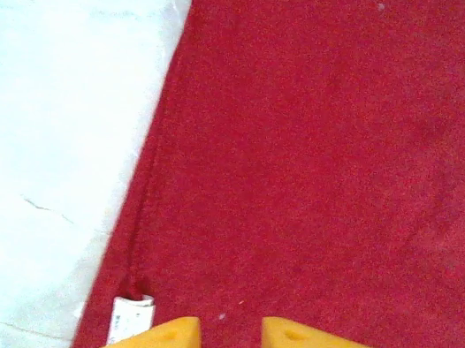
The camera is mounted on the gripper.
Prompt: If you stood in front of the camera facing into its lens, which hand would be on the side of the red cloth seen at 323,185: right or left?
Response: Left.

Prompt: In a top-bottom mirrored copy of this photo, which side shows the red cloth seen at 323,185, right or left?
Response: Right.

